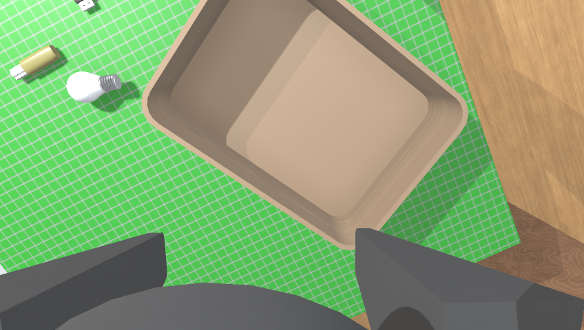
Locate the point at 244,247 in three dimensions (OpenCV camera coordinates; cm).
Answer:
(-6.2, 10.8, 47.0)

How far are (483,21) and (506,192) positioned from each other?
2.122ft

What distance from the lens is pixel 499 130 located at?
4.377 feet

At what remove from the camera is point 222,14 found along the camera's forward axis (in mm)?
395

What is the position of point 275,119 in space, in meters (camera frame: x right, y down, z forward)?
(-0.019, -0.055, 0.427)

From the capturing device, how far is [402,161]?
0.417 m

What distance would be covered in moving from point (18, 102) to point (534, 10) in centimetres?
148.4

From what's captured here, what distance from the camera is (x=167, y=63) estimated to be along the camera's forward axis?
0.328 meters

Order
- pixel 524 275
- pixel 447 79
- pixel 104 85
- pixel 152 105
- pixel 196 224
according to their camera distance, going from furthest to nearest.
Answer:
pixel 524 275, pixel 196 224, pixel 447 79, pixel 104 85, pixel 152 105

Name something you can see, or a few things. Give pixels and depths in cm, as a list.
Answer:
- plug (35, 62): 38.9 cm
- bulb (91, 85): 38.2 cm
- bin (305, 108): 42.6 cm

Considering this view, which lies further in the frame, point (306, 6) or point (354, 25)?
point (306, 6)

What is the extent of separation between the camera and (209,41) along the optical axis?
1.317 ft

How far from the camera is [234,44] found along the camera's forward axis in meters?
0.403

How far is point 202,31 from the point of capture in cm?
36.9

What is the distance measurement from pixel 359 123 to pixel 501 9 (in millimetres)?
1123

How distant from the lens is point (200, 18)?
0.332 metres

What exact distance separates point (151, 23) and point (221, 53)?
0.269 ft

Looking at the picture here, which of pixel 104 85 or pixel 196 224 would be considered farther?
pixel 196 224
